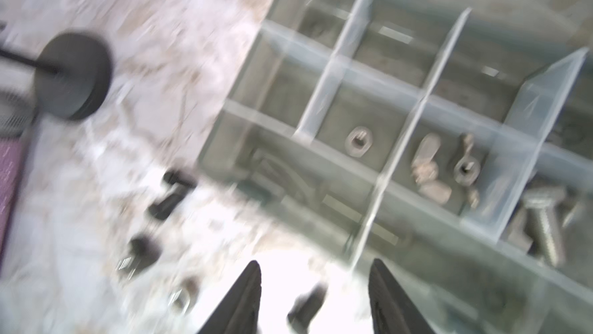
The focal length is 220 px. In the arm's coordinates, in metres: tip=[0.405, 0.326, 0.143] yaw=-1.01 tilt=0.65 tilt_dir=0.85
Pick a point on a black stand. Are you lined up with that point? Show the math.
Black stand: at (74, 66)
Where the gripper would land if lowered straight down: (343, 223)
Error right in the picture ~ -0.331 m
Error up in the picture ~ 0.167 m
Picture right, in the arm's axes = (cos(yaw), sin(yaw)) = (cos(-1.01), sin(-1.01)) = (0.532, -0.847)
Picture up, in the arm's axes = (-sin(yaw), cos(yaw)) = (0.847, 0.532)
Move = error right * picture right + error up * picture up = -0.331 * (0.532, -0.847) + 0.167 * (0.847, 0.532) = (-0.035, 0.369) m
Target = tip + move = (0.405, 0.326) + (-0.035, 0.369) = (0.370, 0.695) m
Distance to move = sqrt((-0.035)**2 + 0.369**2) = 0.371 m
Lined up (within 0.02 m)? 0.371 >= 0.02, so no
